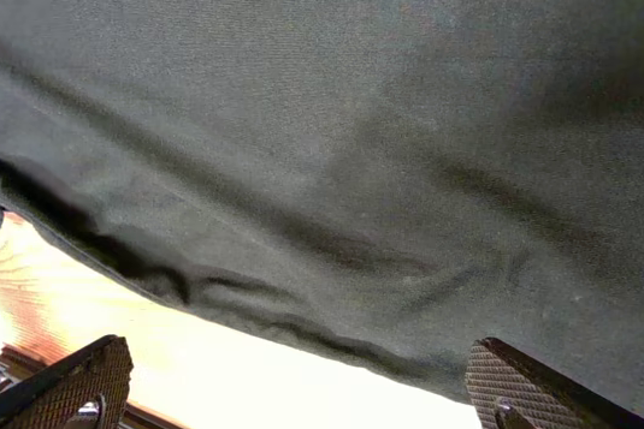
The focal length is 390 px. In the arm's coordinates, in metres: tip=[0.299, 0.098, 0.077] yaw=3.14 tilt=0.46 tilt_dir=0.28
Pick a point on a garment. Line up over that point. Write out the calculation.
Garment: at (370, 178)
Going straight down, the gripper lands at: (389, 200)
Gap right in the image ≈ -0.010 m
Gap up in the image ≈ 0.008 m
Image right, in the arm's axes = (cos(yaw), sin(yaw)) = (cos(3.14), sin(3.14)) = (-1.000, 0.002)
Image up, in the arm's axes = (-sin(yaw), cos(yaw)) = (-0.002, -1.000)
Move = gap right × image right + gap up × image up = -0.010 × (-1.000, 0.002) + 0.008 × (-0.002, -1.000) = (0.010, -0.008) m
Goal = tip + move = (0.299, 0.098) + (0.010, -0.008) = (0.309, 0.090) m
Distance to move = √(0.010² + (-0.008)²) = 0.013 m
Lined up before the move (within 0.02 m)? 0.013 < 0.02, so yes
